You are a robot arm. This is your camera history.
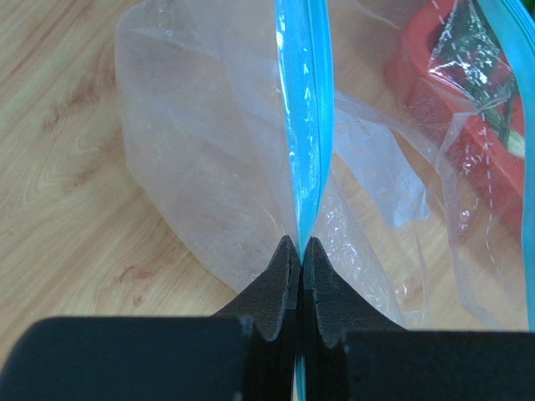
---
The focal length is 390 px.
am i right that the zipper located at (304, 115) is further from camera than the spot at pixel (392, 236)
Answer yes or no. No.
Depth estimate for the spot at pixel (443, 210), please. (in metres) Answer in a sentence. Its depth is about 0.325 metres.
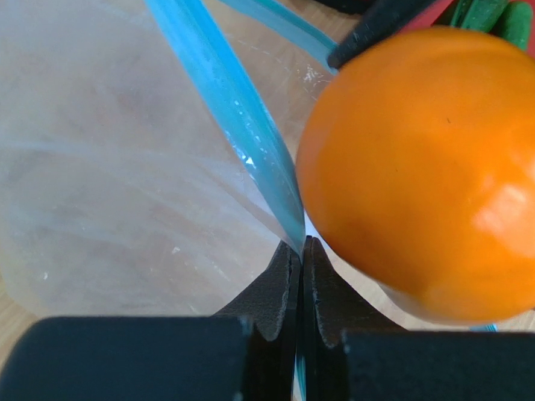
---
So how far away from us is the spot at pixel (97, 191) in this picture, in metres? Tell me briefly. Roughly 0.292 metres.
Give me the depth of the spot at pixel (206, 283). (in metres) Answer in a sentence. It's roughly 0.306 metres from the lens.
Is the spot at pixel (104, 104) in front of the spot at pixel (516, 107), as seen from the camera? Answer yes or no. No.
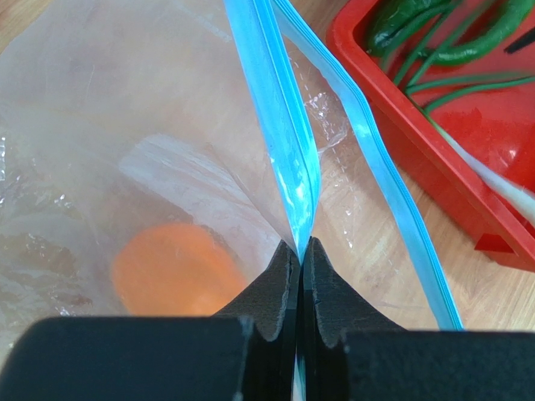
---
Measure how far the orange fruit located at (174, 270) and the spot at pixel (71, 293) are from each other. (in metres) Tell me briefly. 0.066 metres
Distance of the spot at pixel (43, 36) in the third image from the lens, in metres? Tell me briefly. 0.273 metres or so.
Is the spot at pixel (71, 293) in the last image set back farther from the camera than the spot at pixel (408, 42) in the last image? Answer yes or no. No.
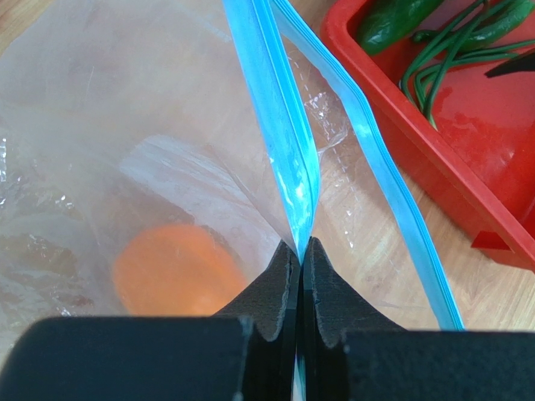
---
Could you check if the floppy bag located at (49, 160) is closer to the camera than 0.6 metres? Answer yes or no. Yes.
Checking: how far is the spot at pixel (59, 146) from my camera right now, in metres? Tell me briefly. Roughly 0.273 metres.
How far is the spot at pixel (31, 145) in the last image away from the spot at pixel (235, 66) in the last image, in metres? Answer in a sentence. My estimate is 0.150 metres.
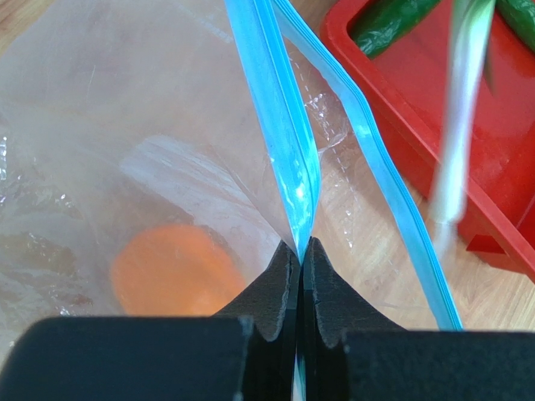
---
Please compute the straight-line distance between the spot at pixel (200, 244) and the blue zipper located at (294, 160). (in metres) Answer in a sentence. That's roughly 0.193 metres.
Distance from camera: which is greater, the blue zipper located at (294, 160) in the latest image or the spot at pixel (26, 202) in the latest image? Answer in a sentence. The spot at pixel (26, 202) in the latest image is further away.
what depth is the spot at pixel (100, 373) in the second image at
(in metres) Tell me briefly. About 0.032 metres.
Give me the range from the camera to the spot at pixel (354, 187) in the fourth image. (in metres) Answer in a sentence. I'd estimate 0.329 metres.
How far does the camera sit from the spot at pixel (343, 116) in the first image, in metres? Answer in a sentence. I'd say 0.304 metres.
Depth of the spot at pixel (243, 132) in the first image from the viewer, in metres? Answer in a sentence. That's 0.302 metres.
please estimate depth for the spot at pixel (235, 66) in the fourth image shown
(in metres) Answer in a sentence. It's roughly 0.306 metres from the lens.
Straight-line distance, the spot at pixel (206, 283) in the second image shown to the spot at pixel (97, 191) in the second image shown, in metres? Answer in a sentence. The distance is about 0.104 metres.
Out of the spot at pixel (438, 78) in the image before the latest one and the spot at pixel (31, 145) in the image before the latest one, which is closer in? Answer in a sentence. The nearer one is the spot at pixel (31, 145) in the image before the latest one.
